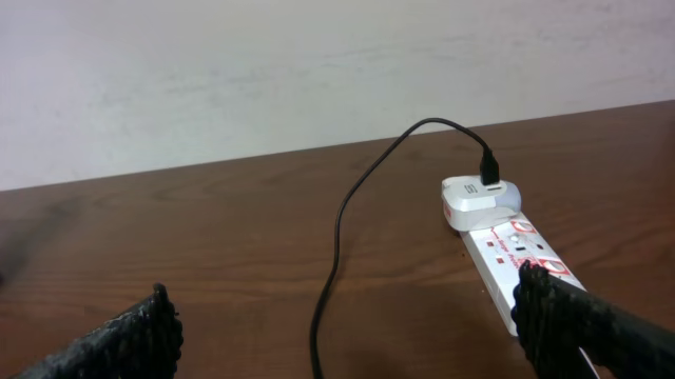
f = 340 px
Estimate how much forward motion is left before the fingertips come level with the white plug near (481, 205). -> 21.4 cm.
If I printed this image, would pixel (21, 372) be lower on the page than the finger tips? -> Yes.
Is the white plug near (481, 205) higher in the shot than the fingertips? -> Yes.
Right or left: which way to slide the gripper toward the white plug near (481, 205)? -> Right.
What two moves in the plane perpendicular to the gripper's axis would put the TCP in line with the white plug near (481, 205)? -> Right by 13.6 cm and down by 7.7 cm.
